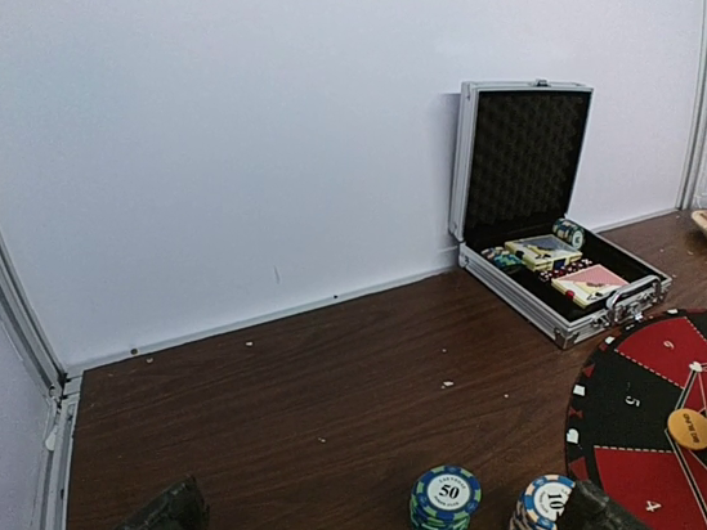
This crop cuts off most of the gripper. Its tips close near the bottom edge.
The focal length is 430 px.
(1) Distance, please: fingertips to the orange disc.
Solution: 0.360 meters
